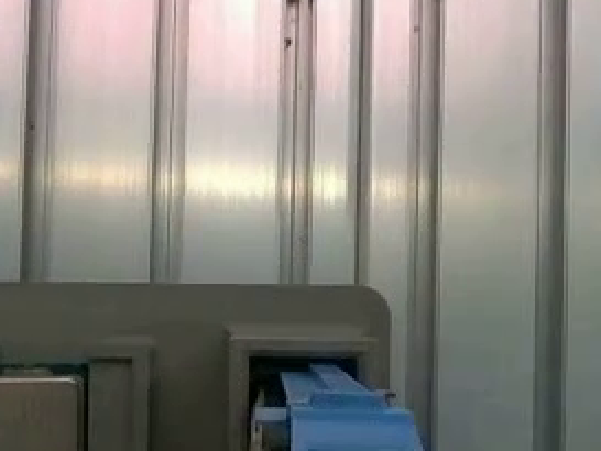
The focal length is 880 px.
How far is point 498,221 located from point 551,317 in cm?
3.5

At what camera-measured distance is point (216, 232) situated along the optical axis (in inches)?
10.65

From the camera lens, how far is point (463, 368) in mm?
271

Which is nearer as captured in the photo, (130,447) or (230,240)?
(130,447)

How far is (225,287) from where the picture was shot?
26.2 centimetres

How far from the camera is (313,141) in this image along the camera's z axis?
275 mm

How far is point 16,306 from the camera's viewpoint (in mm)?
257

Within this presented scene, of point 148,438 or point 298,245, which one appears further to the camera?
point 298,245

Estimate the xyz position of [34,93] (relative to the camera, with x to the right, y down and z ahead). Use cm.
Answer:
(-8.4, -4.1, 27.4)

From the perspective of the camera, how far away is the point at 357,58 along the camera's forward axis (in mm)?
279

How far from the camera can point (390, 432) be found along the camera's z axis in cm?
12.1

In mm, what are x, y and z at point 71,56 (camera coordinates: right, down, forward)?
(-72, -53, 274)

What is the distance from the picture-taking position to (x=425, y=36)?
0.925 ft

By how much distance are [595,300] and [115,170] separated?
15.5cm

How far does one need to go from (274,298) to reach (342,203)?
0.04 m

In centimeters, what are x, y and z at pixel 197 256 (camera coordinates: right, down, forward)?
(-3.2, 1.0, 26.9)

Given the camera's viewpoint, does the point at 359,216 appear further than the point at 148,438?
Yes

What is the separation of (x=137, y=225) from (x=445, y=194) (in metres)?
0.10

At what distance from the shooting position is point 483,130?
27.9cm

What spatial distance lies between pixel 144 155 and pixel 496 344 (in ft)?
0.41

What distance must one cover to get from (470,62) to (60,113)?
0.424 feet
